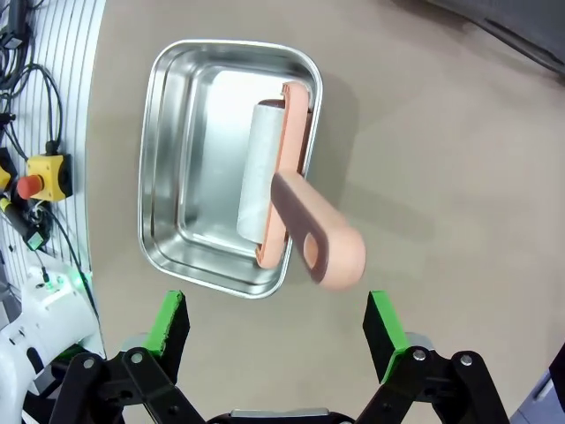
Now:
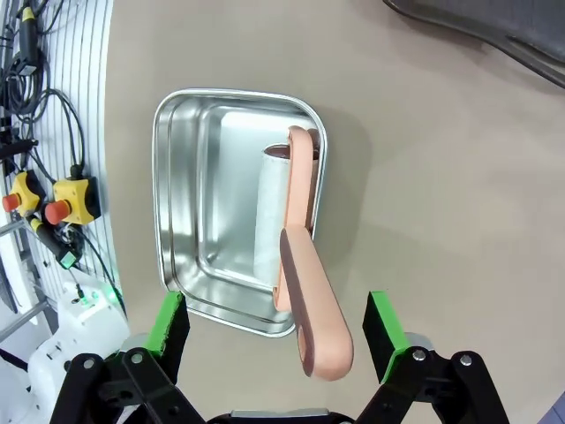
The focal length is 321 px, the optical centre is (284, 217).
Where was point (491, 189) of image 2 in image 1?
[470, 156]
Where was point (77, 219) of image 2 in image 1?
[48, 196]
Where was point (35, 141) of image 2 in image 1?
[13, 116]
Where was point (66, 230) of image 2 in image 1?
[35, 210]
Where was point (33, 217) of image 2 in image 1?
[3, 197]
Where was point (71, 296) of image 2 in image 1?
[35, 281]
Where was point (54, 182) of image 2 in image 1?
[27, 159]
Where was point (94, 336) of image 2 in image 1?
[57, 321]
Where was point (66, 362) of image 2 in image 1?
[31, 350]
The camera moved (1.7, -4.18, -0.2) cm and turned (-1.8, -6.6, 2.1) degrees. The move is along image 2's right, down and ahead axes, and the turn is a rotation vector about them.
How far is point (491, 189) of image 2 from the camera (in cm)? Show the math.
In image 1: (470, 156)
Lens distortion: too large to triangulate
Depth: about 21.2 cm
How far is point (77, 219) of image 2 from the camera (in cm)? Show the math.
In image 1: (48, 196)
Lens distortion: too large to triangulate
Depth: about 49.3 cm
